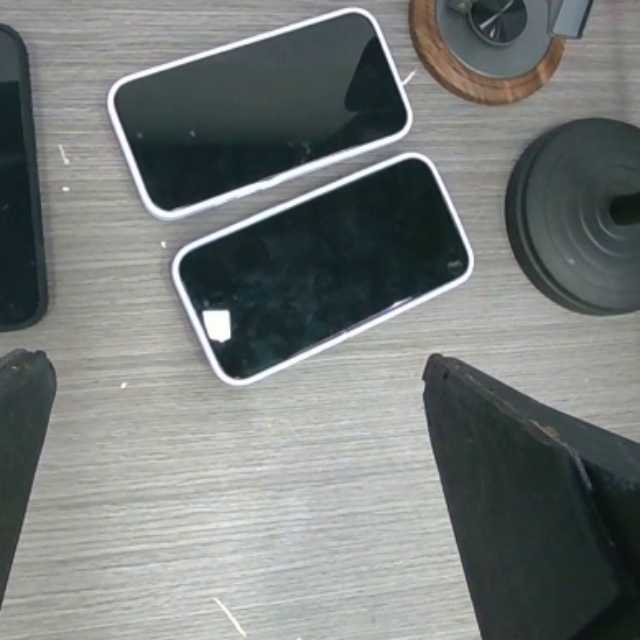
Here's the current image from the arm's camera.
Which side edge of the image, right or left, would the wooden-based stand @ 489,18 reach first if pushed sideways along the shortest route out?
Right.
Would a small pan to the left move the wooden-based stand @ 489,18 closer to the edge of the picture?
Yes.
